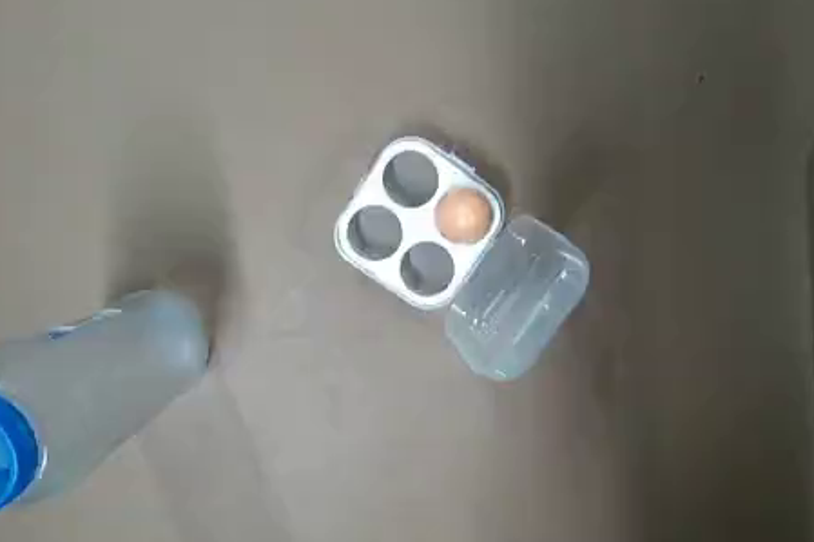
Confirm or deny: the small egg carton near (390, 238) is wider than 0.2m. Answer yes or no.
No
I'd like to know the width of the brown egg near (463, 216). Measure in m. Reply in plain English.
That'd be about 0.04m.
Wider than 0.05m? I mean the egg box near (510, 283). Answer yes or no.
Yes
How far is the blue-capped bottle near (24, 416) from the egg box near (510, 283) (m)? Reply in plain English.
0.30m
